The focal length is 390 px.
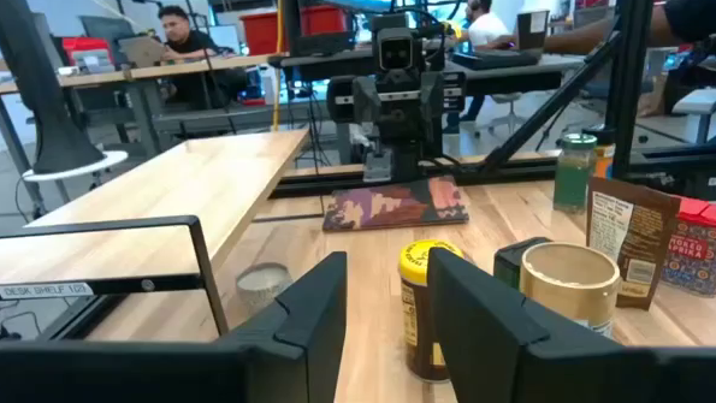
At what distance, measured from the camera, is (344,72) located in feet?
3.383

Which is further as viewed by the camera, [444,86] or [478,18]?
[478,18]

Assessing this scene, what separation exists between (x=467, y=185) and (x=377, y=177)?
0.543ft

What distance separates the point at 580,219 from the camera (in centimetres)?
54.5

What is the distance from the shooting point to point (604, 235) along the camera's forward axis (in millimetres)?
368

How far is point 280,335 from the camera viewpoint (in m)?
0.061

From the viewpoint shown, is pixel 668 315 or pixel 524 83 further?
pixel 524 83

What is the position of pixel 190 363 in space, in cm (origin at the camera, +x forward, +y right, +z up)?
(3.6, -1.5, -1.5)

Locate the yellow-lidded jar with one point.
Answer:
(427, 307)

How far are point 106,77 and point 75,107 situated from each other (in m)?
1.190

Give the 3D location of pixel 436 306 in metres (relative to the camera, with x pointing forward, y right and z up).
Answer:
(0.100, 0.020, -0.027)

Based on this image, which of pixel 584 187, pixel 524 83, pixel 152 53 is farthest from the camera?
pixel 152 53

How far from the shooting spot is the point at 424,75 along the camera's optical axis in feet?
1.719

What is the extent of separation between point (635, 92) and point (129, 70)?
255.0 centimetres

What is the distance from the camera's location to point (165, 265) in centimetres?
23.6

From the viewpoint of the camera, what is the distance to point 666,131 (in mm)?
3424

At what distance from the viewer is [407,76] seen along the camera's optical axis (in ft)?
1.759

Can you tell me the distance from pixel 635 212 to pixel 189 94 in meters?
3.036
